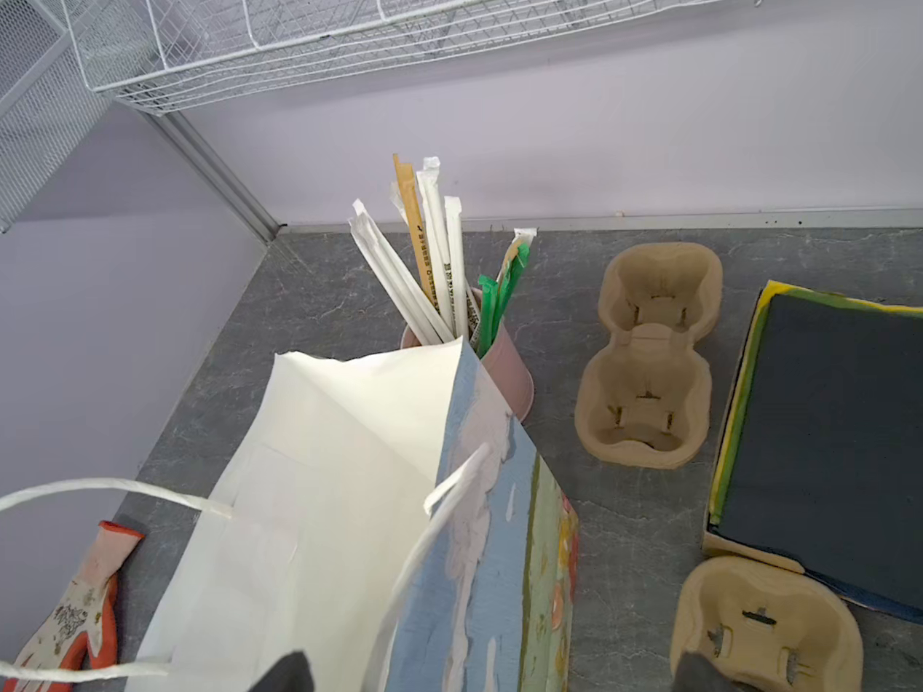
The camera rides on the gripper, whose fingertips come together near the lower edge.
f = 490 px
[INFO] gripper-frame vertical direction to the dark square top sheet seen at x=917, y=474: down
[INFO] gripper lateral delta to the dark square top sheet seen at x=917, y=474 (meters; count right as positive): +0.285
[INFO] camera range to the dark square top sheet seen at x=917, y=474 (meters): 0.323
